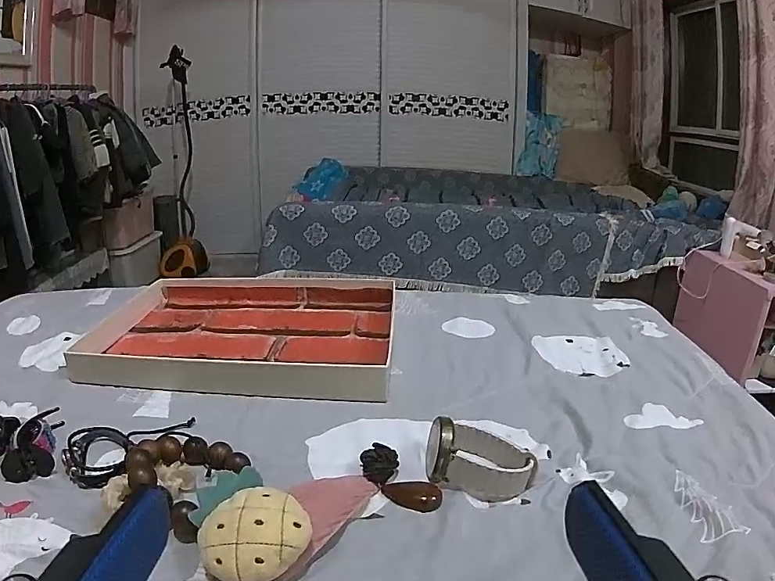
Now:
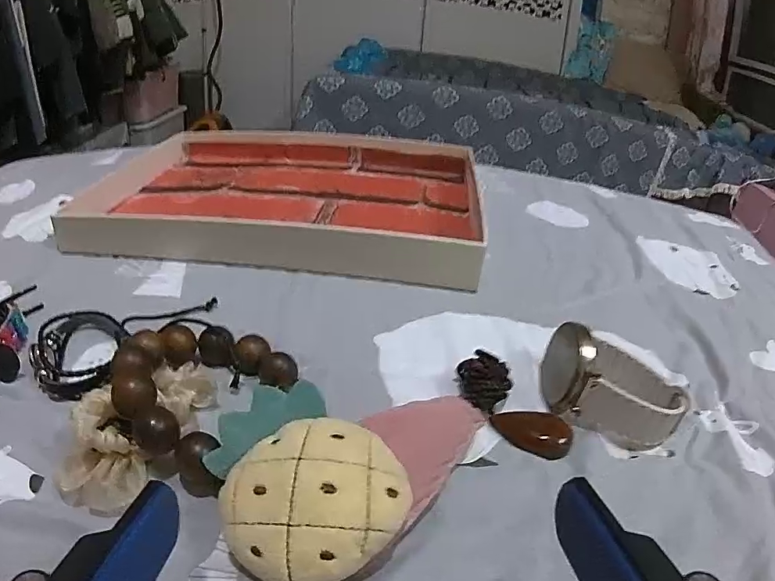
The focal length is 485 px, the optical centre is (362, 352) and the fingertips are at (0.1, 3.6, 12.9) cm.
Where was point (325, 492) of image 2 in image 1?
[257, 524]
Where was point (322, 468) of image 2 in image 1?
[255, 512]
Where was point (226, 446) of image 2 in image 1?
[201, 507]
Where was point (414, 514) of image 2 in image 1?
[318, 544]
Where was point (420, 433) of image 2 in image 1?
[327, 497]
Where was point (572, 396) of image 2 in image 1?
[440, 467]
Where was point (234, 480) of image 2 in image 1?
[205, 524]
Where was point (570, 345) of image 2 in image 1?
[438, 431]
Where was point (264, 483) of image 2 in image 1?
[223, 522]
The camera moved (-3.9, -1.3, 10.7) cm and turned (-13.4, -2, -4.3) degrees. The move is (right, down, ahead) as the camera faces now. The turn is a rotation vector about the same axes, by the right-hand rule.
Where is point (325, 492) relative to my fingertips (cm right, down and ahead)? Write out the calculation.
Same point in image 1: (257, 524)
Lens distortion: too large to triangulate
Estimated depth ≈ 13.7 cm
Right of the camera ≈ -1.1 cm
Down from the camera ≈ 4.1 cm
Offset = (right, down, depth) − fingertips = (-1.1, 4.1, 13.7) − (0.1, 3.6, 12.9) = (-1.2, 0.5, 0.8) cm
Between the fingers? maybe
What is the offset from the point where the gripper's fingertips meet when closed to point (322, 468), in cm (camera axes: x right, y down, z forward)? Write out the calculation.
Same point in image 1: (255, 512)
Lens distortion: too large to triangulate
Estimated depth ≈ 14.2 cm
Right of the camera = (x − centre x) × depth ÷ focal length = (322 − 362) × 14.2 ÷ 485 = -1.2 cm
Down from the camera = (y − centre y) × depth ÷ focal length = (468 − 352) × 14.2 ÷ 485 = 3.4 cm
Offset = (right, down, depth) − fingertips = (-1.2, 3.4, 14.2) − (0.1, 3.6, 12.9) = (-1.3, -0.2, 1.3) cm
Between the fingers? maybe
